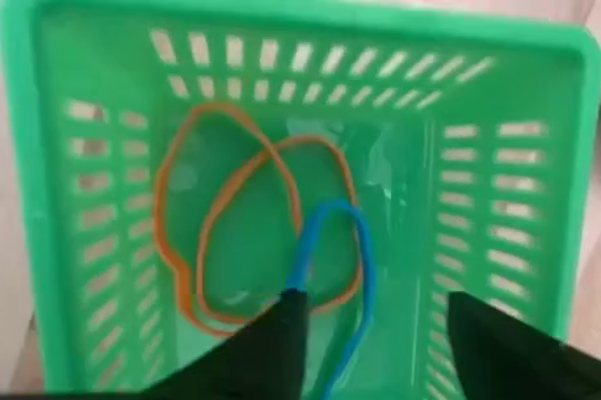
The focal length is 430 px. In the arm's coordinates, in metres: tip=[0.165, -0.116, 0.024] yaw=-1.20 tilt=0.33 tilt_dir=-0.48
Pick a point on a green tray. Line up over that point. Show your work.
Green tray: pixel (450, 97)
Going straight down, the gripper lands at: (345, 282)
Offset right in the image ≈ 0.023 m
Offset up in the image ≈ 0.057 m
Image right, in the arm's axes = (cos(yaw), sin(yaw)) = (cos(-1.20), sin(-1.20)) = (0.362, -0.932)
Image up, in the arm's axes = (-sin(yaw), cos(yaw)) = (0.932, 0.362)
Move = offset right × image right + offset up × image up = 0.023 × (0.362, -0.932) + 0.057 × (0.932, 0.362) = (0.061, -0.001) m
Goal = tip + move = (0.165, -0.116) + (0.061, -0.001) = (0.226, -0.117) m
Length of the move = √(0.061² + (-0.001)²) = 0.061 m
Lined up already (within 0.02 m)? 0.061 ≥ 0.02, so no
